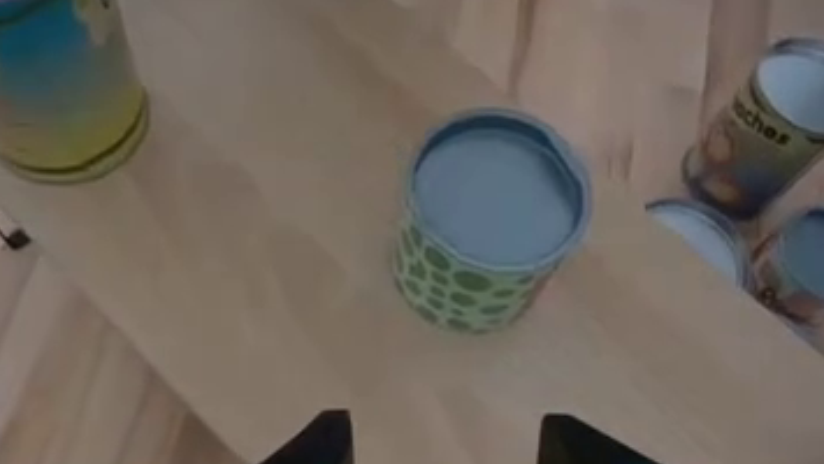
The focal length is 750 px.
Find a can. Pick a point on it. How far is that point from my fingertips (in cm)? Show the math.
Where the fingertips would meet: pixel (462, 456), depth ≈ 11.0 cm
Can: pixel (497, 193), depth ≈ 26.0 cm
Ahead = object depth - fingertip depth = 26.0 - 11.0 = 15.0 cm
Right of the fingertips ≈ 2.6 cm
Down from the fingertips ≈ -6.4 cm
Straight-line distance = √(ahead² + right² + down²) = √(15.0² + 2.6² + (-6.4)²) = 16.5 cm
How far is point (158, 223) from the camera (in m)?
0.30
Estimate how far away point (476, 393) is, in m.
0.29
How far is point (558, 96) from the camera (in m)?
0.53
